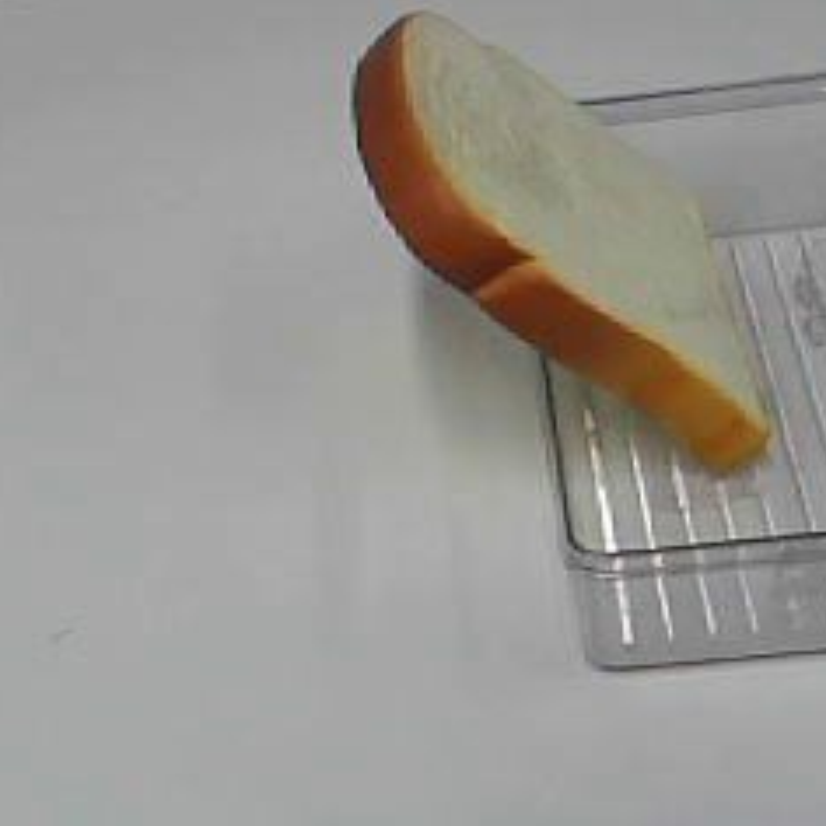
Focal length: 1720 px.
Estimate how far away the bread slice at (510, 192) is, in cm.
48.1
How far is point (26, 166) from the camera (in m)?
0.61
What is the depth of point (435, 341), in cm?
53.6
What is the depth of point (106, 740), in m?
0.45
